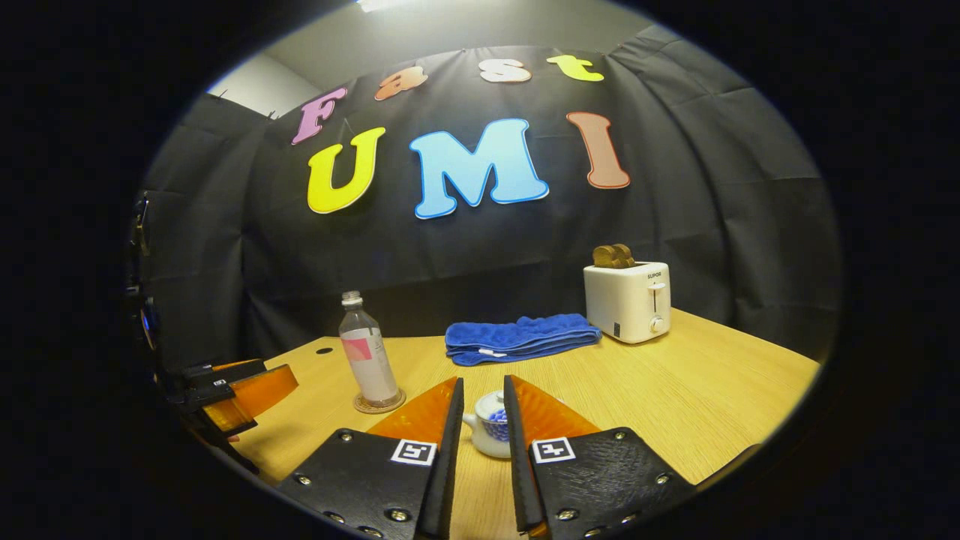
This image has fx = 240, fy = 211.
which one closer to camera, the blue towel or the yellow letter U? the blue towel
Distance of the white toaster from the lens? 15.0 inches
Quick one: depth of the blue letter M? 24.3 inches
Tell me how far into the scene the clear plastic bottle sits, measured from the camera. 11.5 inches
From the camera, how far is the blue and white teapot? 7.0 inches
